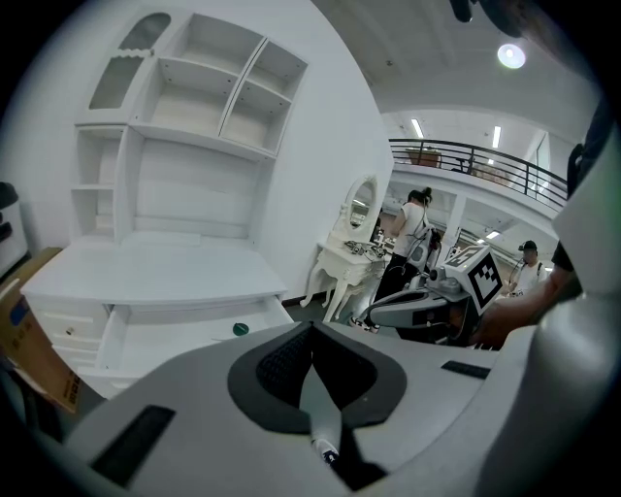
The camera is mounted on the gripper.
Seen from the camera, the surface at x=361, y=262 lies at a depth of 122.1 cm.
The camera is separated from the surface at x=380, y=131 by 137.4 cm.
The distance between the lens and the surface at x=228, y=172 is 74.4 cm.
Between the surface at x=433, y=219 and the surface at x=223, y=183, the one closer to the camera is the surface at x=223, y=183.
